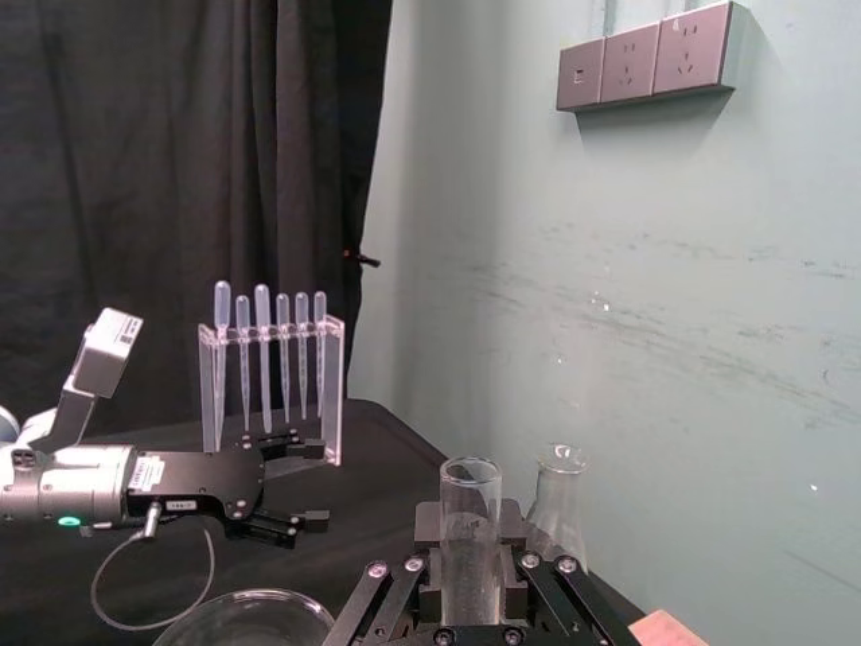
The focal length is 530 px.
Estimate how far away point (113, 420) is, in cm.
117.2
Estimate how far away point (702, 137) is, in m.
0.661
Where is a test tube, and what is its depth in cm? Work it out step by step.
Location: (467, 528)
Edges: (441, 541), (498, 541)
Size in the image = 498 - 441 = 57 px
Actual size: about 1.6 cm
Depth = focal length * actual size / size in the image = 530 * 1.6 / 57 = 14.9 cm
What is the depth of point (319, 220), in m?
0.943
